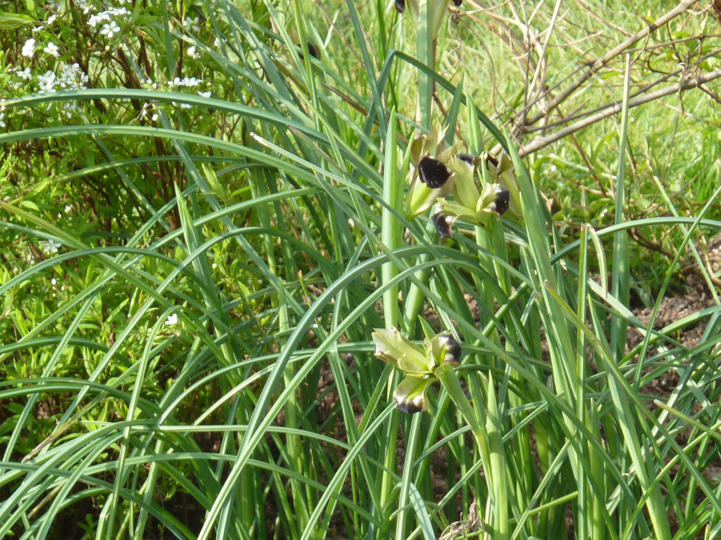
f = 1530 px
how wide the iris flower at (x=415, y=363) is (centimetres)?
5.3

